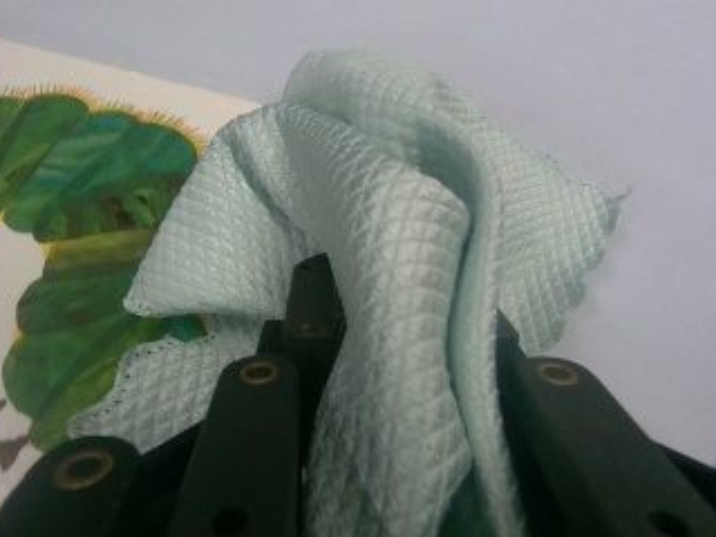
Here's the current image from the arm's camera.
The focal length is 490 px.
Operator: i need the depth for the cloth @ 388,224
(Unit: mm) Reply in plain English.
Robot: The image puts the cloth @ 388,224 at a depth of 76 mm.
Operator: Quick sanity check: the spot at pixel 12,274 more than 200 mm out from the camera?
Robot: no
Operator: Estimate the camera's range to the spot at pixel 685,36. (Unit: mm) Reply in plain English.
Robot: The spot at pixel 685,36 has a depth from the camera of 177 mm.
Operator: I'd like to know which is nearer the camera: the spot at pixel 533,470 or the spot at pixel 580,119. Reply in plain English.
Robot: Of the spot at pixel 533,470 and the spot at pixel 580,119, the shallower in depth is the spot at pixel 533,470.
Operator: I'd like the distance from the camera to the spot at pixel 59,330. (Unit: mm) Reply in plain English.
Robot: The spot at pixel 59,330 is at a depth of 109 mm.
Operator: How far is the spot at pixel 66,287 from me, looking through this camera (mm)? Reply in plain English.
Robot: The camera depth at the spot at pixel 66,287 is 113 mm.
